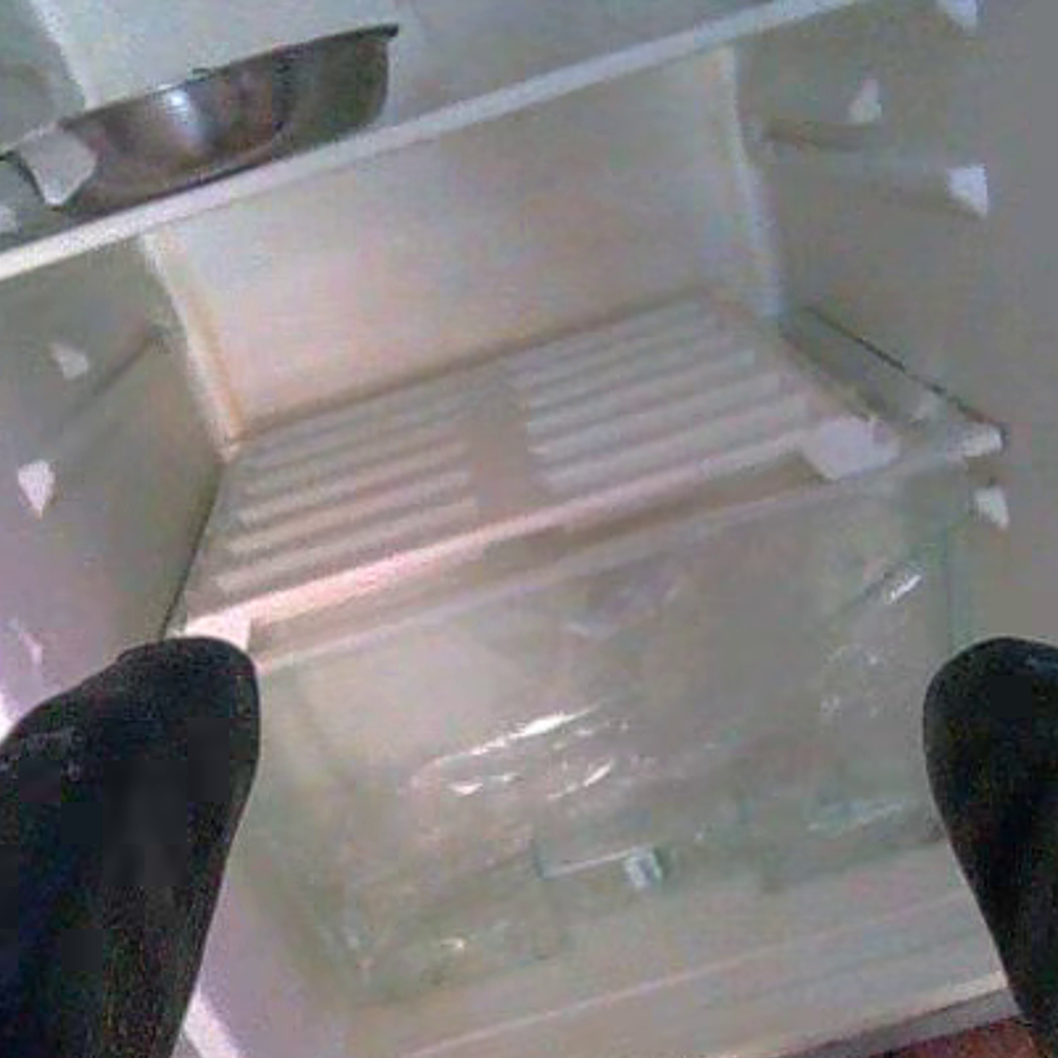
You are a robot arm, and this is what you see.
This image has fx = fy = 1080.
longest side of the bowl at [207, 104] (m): 0.14
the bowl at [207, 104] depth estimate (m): 0.36
